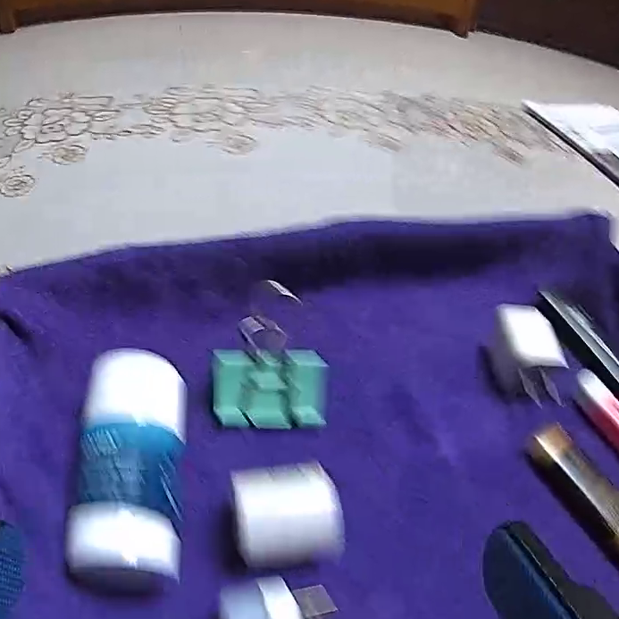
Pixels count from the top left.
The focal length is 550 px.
Q1. Which of the white charger plug or the white tape roll would a right-to-left scan of the image pass over first?
A1. the white charger plug

Q2. Should I tell a person facing the camera to turn to their right from the white charger plug to find the white tape roll?
A2. yes

Q3. Suppose the gripper picks items starting from the bottom of the frame and working up. Which of the white charger plug or the gold-black battery at [589, 491] does it pick second?
A3. the white charger plug

